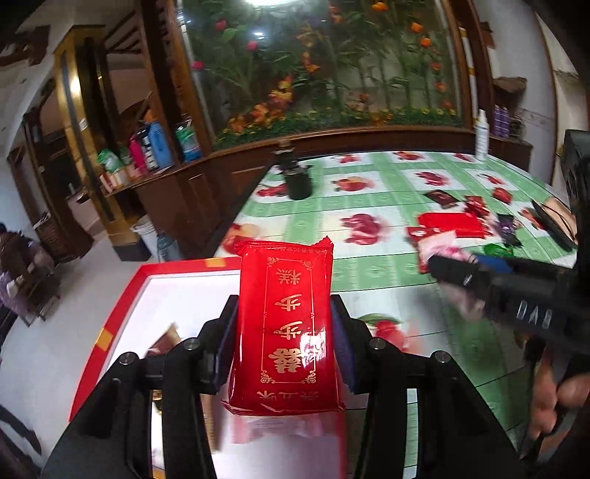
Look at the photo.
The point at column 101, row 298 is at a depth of 1.53m.
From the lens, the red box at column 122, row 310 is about 0.23m away.
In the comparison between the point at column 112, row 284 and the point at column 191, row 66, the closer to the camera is the point at column 191, row 66.
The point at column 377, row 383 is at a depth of 0.06m.
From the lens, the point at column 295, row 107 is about 1.21m away.
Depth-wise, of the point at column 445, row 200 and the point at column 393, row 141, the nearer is the point at column 445, row 200.
